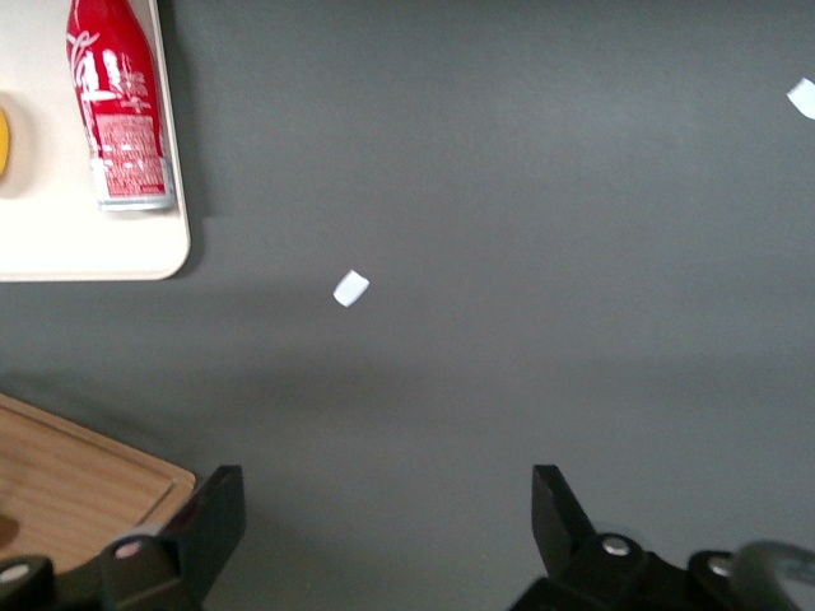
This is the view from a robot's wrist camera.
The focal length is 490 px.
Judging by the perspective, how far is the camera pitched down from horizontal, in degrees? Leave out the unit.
75

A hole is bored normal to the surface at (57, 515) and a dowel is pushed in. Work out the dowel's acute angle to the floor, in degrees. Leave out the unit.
2

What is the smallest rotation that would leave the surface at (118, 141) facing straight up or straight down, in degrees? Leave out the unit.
18

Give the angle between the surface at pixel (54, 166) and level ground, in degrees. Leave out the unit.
2

